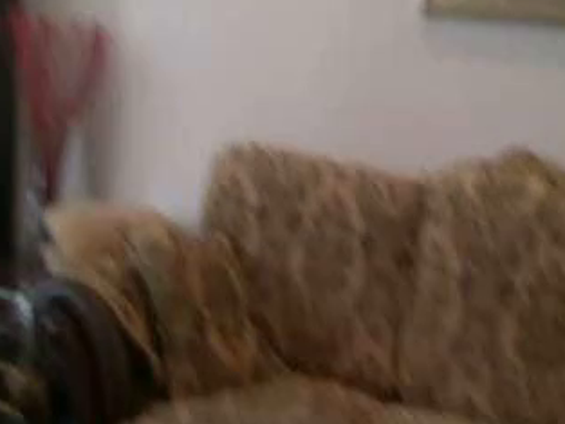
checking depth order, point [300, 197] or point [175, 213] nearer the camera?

Point [300, 197] sits closer.

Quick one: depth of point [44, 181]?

Roughly 245 centimetres from the viewpoint.

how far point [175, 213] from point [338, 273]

It comes to 87 centimetres.

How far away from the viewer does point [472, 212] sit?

Point [472, 212] sits about 171 centimetres away.

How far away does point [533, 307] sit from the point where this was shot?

Point [533, 307] sits about 159 centimetres away.

